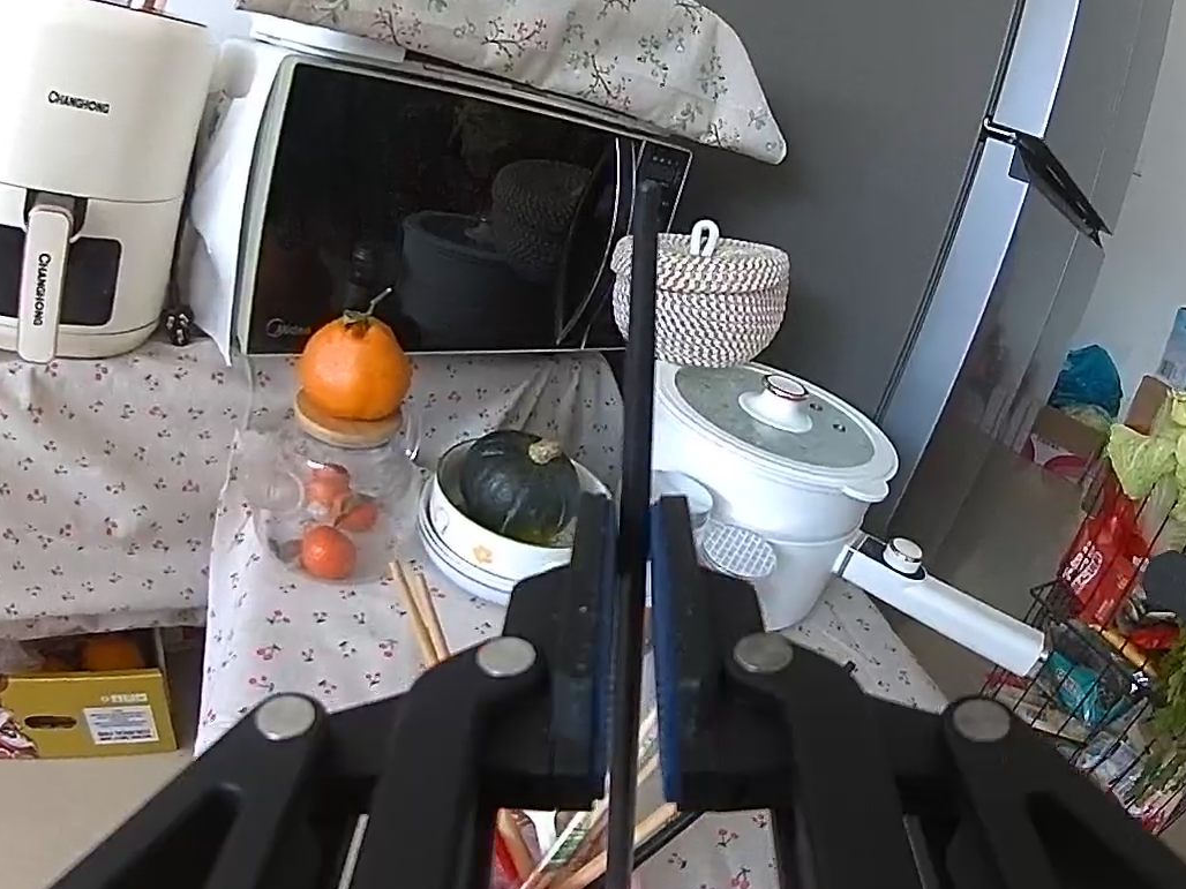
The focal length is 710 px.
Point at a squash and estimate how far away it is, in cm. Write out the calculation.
Pixel: (518, 484)
Edges: (502, 534), (537, 437)
Size in the image = √((537 − 502)² + (534 − 437)²) = 103 px
Real size ≈ 8.3 cm
Distance = focal length × real size / size in the image = 710 × 8.3 / 103 = 57.2 cm
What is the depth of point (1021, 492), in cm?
204.7
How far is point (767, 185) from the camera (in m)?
0.899
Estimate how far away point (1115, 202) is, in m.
1.112
